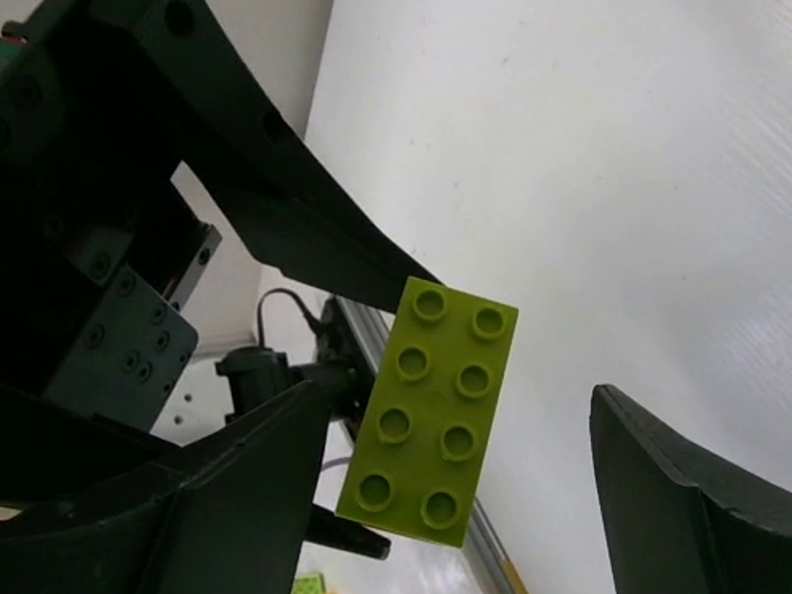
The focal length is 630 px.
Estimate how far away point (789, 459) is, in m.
0.278
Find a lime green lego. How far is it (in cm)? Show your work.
Location: (414, 470)
Endpoints: (397, 532), (468, 294)
Apparent size = √((468 − 397)² + (532 − 294)²) = 248 px
Real size ≈ 6.1 cm
Depth = focal length × real size / apparent size = 630 × 6.1 / 248 = 15.5 cm
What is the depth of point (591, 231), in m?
0.366
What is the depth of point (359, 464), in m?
0.151
